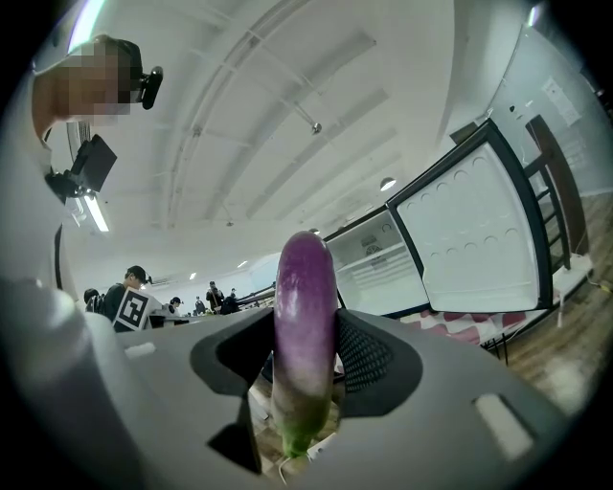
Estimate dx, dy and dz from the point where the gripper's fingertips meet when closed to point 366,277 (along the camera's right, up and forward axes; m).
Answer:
(0.367, -0.155, 0.717)

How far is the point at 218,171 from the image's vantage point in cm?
269.7

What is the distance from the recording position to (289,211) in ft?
17.279

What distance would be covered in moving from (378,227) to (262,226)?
497.1cm

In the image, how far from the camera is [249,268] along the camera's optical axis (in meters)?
5.307

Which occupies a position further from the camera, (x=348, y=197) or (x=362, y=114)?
(x=348, y=197)

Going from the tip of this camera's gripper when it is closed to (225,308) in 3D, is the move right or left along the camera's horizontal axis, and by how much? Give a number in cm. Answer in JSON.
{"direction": "left", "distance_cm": 148.0}

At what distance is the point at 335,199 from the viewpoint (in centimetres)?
527.5

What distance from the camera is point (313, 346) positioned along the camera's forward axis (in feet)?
0.257

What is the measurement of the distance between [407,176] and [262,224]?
5.123 meters

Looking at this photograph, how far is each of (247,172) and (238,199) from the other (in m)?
0.962

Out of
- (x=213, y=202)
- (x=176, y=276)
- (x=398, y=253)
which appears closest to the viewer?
(x=398, y=253)

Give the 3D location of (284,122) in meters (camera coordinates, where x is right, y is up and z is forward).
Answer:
(-0.412, 2.282, 2.280)

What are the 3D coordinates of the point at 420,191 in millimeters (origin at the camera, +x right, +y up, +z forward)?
(347, 154, 360)

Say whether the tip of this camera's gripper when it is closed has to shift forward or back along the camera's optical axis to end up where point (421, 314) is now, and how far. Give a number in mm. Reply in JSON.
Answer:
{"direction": "forward", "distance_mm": 364}

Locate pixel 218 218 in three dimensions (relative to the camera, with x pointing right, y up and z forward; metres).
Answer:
(-2.702, 0.739, 4.036)

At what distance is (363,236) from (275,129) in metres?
2.736

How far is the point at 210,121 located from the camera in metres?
1.507

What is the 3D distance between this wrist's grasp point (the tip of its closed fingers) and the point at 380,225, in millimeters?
775

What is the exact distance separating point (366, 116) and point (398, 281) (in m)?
3.731

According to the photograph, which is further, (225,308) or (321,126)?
(225,308)

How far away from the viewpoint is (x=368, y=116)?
255.5 cm

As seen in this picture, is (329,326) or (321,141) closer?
(329,326)

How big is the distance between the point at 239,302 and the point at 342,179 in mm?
4505

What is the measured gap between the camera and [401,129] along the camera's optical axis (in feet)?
8.546

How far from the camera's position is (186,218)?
335.4 centimetres

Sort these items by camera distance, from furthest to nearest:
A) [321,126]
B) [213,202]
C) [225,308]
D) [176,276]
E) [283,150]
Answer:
[176,276] > [213,202] > [283,150] > [225,308] > [321,126]
